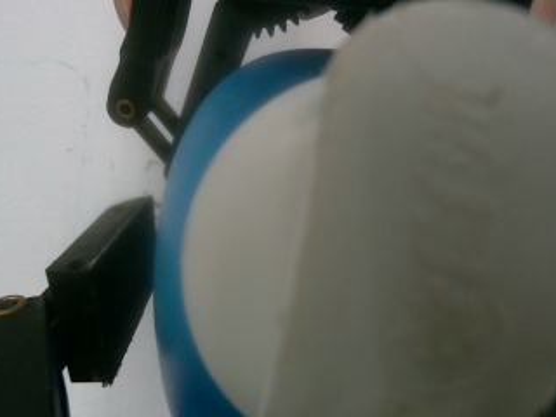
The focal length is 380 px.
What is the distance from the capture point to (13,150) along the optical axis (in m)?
0.297

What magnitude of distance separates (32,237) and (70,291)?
0.276m

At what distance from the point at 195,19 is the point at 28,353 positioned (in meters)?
0.312

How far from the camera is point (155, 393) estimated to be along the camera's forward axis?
0.930 feet

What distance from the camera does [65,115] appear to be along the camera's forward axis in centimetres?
30.0

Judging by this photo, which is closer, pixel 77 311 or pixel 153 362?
pixel 77 311

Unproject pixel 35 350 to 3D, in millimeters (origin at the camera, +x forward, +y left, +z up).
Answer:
(57, 39, -23)

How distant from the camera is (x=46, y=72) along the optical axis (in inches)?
11.94

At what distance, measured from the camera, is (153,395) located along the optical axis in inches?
11.15

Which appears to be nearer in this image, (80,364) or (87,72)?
(80,364)

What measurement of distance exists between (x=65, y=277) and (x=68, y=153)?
272mm

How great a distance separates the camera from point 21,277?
28.9 cm

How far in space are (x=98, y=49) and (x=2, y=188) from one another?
141 millimetres

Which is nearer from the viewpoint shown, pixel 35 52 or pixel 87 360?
pixel 87 360

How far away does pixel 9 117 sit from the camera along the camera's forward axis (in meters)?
0.300

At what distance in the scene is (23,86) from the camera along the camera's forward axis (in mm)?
302

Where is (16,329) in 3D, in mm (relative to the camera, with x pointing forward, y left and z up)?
(61, 45, -21)
